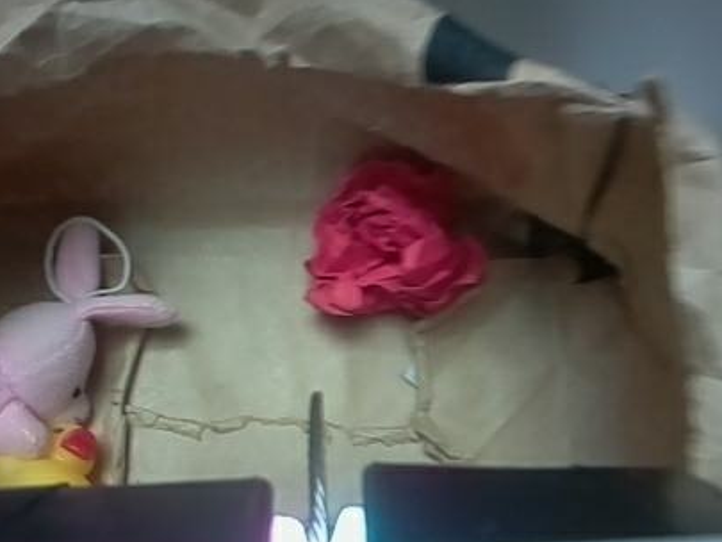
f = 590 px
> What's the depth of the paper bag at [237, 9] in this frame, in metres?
0.140 m.
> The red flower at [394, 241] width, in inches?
2.0 in.
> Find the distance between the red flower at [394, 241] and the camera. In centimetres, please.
18.1 cm.
